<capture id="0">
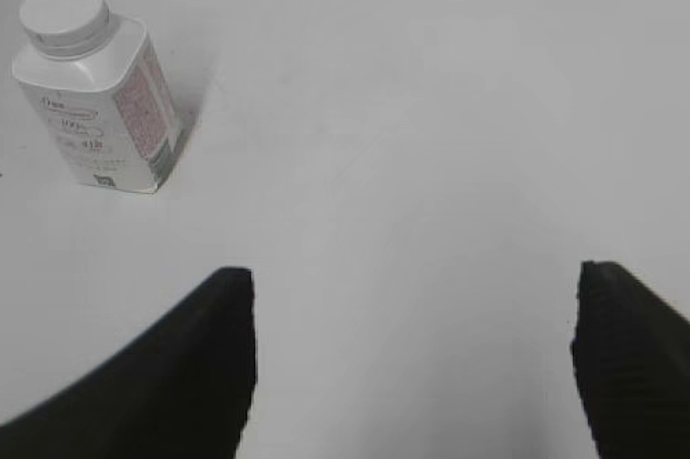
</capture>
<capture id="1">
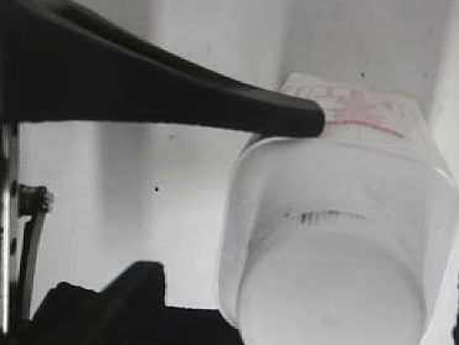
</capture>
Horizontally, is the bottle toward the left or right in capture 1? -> right
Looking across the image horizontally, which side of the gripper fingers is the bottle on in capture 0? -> left
